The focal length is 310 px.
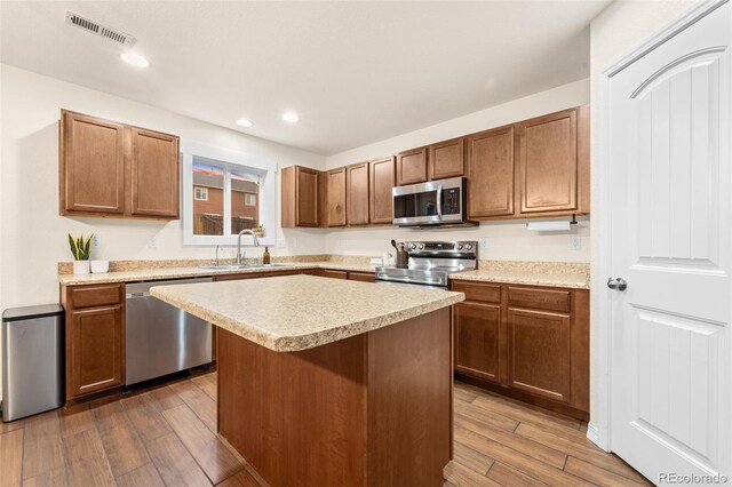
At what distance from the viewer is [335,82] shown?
272 cm

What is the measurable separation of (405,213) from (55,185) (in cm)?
316

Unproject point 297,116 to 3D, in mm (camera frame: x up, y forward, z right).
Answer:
(1382, 3408, -738)

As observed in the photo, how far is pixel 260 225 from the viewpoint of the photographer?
4133 millimetres

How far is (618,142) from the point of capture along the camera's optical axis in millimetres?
1738

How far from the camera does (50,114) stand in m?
2.61

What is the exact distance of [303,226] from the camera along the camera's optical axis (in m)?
4.29

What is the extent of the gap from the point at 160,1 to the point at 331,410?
2335 millimetres

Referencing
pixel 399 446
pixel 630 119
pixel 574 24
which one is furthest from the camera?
pixel 574 24

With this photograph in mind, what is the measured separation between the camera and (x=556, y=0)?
179 cm

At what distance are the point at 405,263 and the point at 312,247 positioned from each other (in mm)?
1645

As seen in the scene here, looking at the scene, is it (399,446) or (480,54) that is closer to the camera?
(399,446)

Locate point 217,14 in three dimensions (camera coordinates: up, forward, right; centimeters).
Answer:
(138, 190, -89)

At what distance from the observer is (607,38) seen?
1844 mm

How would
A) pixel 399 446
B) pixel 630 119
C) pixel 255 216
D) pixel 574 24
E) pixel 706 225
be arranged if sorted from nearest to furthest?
pixel 399 446 → pixel 706 225 → pixel 630 119 → pixel 574 24 → pixel 255 216

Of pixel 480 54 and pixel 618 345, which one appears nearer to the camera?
pixel 618 345

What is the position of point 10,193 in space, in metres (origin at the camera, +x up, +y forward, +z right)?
(0.38, 2.43, -2.74)

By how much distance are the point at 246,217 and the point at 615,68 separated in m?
3.80

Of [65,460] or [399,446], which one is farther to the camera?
[65,460]

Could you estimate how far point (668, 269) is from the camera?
1.49m

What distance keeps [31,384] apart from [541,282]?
11.8ft

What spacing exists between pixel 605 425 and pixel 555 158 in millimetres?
1844

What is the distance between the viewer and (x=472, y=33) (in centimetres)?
206
